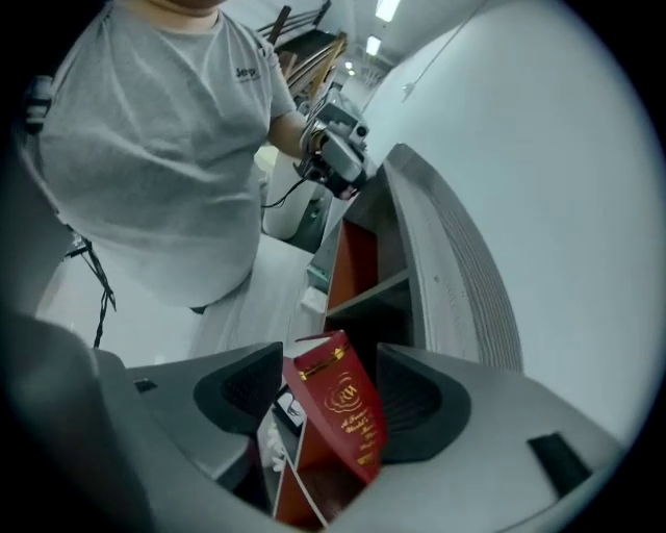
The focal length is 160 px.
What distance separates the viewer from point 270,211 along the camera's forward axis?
982 millimetres

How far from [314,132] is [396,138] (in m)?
0.691

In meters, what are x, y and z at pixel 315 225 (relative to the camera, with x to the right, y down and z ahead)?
(-0.166, -0.381, 1.447)

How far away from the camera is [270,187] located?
89.2cm

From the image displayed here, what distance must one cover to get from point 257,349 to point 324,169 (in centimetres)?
26.8

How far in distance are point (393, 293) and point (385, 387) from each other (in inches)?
4.70

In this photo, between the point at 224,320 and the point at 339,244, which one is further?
the point at 224,320

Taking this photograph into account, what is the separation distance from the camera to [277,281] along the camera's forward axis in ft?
2.086

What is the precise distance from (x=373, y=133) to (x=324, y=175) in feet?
4.371

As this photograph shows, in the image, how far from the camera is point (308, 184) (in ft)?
2.747

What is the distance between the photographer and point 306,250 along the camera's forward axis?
1261 mm

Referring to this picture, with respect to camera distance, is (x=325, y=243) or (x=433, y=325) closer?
(x=433, y=325)

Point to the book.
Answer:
[343,406]

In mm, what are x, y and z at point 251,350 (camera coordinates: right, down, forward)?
(-41, 42, 67)

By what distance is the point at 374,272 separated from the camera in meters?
0.422

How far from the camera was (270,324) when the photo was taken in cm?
54.7

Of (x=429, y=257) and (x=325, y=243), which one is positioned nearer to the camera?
(x=429, y=257)

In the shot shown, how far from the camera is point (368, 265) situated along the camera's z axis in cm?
42.3
